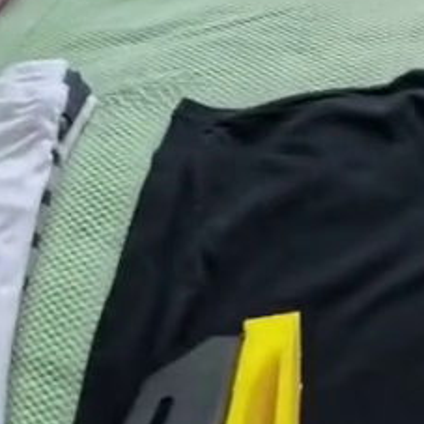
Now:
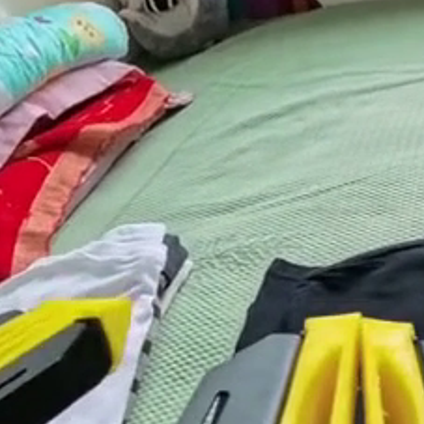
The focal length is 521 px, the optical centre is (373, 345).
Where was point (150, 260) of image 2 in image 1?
[49, 102]
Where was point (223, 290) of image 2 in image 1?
[127, 131]
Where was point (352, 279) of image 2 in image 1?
[263, 128]
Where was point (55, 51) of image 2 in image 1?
out of view
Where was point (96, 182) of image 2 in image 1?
out of view
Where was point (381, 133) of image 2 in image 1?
out of view
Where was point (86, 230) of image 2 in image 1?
out of view
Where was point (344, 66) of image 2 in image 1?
out of view
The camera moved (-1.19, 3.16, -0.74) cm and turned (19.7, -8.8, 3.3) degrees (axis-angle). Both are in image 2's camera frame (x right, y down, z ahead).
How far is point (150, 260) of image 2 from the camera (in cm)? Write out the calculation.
Same point in image 1: (49, 102)
Lens distortion: too large to triangulate
Depth by eye ≈ 47.1 cm
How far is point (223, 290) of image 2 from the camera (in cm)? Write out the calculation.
Same point in image 1: (127, 131)
Lens distortion: too large to triangulate
Depth by eye ≈ 51.8 cm
